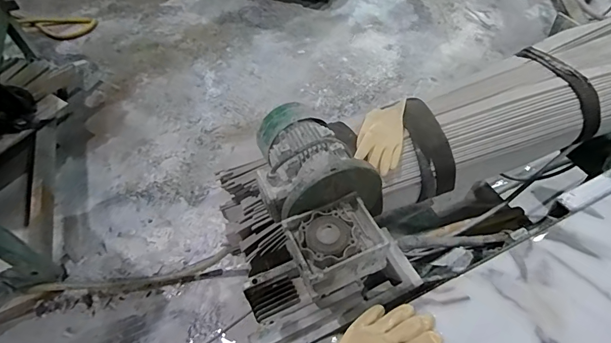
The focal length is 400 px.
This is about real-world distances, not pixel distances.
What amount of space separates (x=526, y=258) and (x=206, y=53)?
2.12m

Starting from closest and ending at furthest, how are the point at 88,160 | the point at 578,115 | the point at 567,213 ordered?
the point at 567,213 < the point at 578,115 < the point at 88,160

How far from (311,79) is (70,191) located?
1.26 m

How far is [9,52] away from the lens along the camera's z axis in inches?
93.59

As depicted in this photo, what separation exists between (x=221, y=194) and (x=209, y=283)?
1.275 feet

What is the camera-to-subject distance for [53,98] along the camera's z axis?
6.452 feet

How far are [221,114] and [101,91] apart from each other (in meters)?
0.68

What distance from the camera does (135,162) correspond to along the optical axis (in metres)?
1.90

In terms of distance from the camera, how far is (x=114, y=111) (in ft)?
6.95

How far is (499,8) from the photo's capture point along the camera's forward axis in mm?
2373

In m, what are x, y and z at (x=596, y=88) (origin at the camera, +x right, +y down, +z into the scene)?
(0.696, -0.200, 0.907)

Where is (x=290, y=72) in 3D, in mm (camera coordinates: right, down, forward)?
(-79, -539, 2198)

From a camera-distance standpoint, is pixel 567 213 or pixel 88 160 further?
pixel 88 160

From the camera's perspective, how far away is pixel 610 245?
25.16 inches

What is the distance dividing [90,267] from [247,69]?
126.5cm

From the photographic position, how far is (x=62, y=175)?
1898mm

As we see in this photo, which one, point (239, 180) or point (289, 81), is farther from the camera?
point (289, 81)

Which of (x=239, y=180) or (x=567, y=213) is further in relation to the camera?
(x=239, y=180)

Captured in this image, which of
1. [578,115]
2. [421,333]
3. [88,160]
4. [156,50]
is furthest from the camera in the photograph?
[156,50]

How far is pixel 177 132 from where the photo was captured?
1.98 metres

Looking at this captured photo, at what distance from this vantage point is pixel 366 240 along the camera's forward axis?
649 mm

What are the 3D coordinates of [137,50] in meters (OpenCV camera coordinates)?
(-0.973, -0.705, 2.414)

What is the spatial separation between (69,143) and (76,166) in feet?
0.58
